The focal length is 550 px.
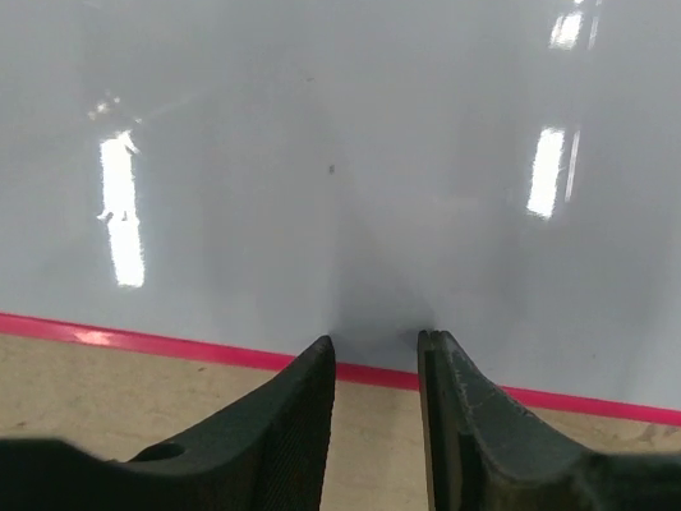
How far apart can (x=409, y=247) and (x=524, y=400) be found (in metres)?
0.064

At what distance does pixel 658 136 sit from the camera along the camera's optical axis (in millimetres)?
132

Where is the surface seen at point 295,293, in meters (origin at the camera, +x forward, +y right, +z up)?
(0.150, -0.011, -0.010)

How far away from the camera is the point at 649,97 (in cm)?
12.8

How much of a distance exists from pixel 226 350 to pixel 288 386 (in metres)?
0.056

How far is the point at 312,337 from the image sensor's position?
155 mm

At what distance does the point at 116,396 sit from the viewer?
16.3 cm

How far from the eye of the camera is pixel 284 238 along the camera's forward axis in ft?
0.473

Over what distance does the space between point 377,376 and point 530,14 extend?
104 millimetres

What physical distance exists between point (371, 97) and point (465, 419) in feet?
0.257

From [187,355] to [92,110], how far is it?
0.067 metres

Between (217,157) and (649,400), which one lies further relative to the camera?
(649,400)

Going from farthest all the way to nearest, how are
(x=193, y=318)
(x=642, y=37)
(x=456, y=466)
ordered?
(x=193, y=318) > (x=642, y=37) > (x=456, y=466)

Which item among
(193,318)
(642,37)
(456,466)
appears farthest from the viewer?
(193,318)

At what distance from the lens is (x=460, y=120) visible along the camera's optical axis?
0.432ft

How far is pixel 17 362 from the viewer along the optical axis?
6.26 inches

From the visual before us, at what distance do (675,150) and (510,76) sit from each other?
5.0cm

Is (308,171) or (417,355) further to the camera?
(417,355)

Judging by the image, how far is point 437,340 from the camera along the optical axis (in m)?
0.136

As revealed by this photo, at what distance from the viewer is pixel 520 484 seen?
0.041 metres

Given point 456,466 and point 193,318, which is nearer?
point 456,466

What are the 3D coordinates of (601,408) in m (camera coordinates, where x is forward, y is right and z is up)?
(0.167, 0.084, -0.049)

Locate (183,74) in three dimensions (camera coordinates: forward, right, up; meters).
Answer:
(0.129, -0.035, 0.041)
